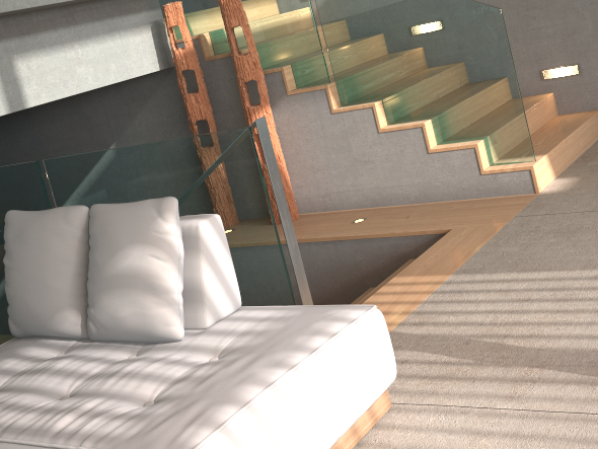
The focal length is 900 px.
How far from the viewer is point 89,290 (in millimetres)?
3410

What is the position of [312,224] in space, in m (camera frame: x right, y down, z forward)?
(0.09, 0.00, 5.97)

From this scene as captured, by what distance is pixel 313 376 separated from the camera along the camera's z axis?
9.07 ft

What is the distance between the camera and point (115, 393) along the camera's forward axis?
289cm

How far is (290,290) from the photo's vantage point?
3849 mm

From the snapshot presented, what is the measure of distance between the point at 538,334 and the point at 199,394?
1.40m

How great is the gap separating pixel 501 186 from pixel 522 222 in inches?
24.4

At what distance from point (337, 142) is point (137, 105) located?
180 centimetres

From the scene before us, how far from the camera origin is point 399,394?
3.28 m

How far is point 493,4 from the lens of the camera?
6.47 m

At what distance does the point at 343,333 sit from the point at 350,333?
0.03 meters

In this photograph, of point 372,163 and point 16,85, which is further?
point 372,163

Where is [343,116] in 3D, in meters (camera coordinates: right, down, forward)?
(0.29, -0.71, 5.86)

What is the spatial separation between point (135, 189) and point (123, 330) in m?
1.04

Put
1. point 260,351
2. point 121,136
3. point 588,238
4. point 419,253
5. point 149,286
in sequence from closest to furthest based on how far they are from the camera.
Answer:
point 260,351
point 149,286
point 588,238
point 419,253
point 121,136

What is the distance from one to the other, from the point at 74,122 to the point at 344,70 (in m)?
2.62

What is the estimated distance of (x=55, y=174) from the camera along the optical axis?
4.47 meters

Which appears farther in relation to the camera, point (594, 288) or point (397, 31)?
point (397, 31)

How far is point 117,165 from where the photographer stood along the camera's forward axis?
420 centimetres

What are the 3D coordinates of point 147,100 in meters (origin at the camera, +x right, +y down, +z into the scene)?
(-1.15, -0.94, 6.82)

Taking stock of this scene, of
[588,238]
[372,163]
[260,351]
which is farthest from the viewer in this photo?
[372,163]

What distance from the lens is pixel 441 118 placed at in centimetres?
555

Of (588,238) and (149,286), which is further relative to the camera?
(588,238)
